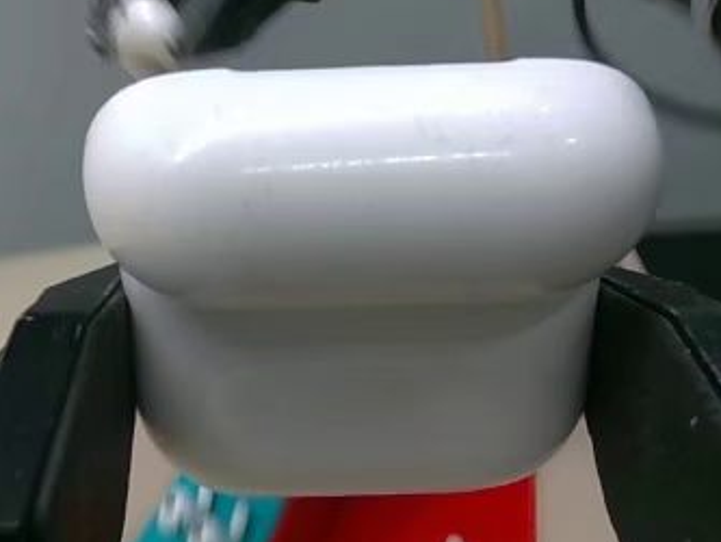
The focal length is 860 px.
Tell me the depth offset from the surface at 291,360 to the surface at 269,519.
approx. 22.5 centimeters
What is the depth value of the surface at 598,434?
approx. 9.3 centimeters
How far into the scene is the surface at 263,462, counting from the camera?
approx. 9.1 centimeters
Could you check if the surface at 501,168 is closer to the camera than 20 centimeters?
yes
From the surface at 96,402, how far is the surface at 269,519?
approx. 24.8 centimeters
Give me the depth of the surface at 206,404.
approx. 8.8 centimeters
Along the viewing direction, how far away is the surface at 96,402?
approx. 7.6 centimeters
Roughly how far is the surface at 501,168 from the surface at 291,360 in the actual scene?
approx. 2.9 centimeters
